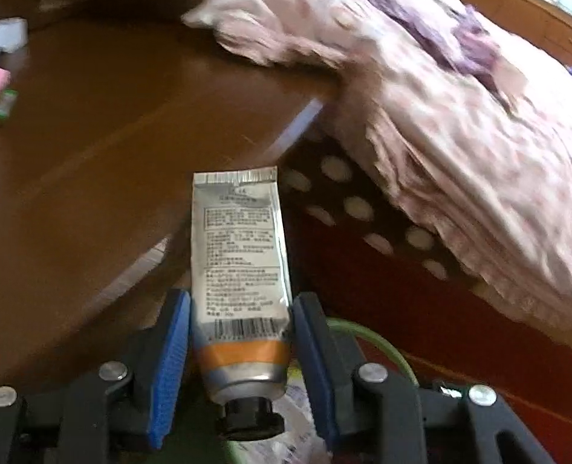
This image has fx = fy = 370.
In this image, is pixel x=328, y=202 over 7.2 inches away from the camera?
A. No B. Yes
B.

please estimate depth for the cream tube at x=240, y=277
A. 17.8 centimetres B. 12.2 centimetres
B.

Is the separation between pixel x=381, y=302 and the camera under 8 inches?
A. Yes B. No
B.

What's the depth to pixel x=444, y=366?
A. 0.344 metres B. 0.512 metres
B.

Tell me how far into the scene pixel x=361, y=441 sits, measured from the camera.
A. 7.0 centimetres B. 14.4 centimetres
A.

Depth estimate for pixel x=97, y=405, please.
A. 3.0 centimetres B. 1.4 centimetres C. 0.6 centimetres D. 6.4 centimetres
D.

